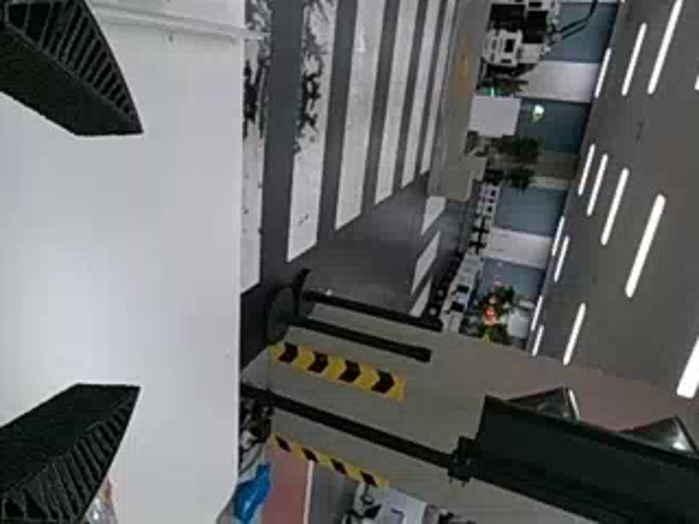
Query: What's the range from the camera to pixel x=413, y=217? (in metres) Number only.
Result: 6.15
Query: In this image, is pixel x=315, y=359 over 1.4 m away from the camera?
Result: yes
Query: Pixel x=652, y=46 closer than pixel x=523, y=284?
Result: yes
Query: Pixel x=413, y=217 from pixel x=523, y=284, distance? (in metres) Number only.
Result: 9.84
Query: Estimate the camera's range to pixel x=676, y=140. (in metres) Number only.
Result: 5.69
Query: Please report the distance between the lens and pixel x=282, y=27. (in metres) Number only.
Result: 2.10
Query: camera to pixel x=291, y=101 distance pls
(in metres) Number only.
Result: 2.33
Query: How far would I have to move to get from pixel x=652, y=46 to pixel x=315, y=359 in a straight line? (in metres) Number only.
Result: 8.33
